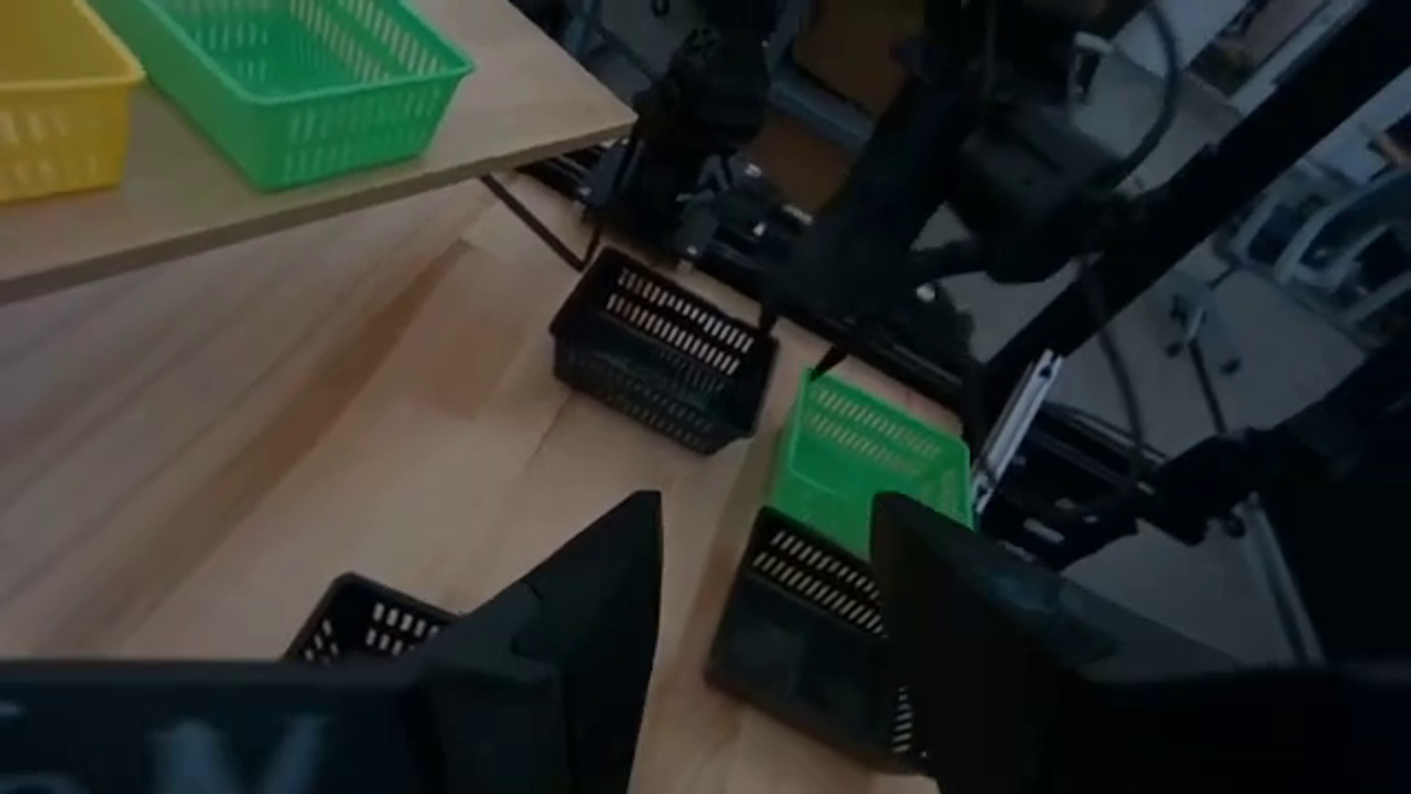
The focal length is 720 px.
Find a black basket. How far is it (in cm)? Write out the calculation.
Position in the image: (658, 353)
Endpoints: (566, 303), (759, 410)
Apparent size = √((759 − 566)² + (410 − 303)²) = 221 px
Real size ≈ 16.1 cm
Distance = focal length × real size ÷ apparent size = 720 × 16.1 ÷ 221 = 52.5 cm
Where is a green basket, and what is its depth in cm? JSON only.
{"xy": [336, 58], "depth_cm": 38.6}
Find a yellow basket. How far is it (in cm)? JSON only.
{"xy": [47, 135], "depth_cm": 24.8}
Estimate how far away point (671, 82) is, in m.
0.552
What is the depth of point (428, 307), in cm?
50.5
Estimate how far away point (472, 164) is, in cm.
39.0
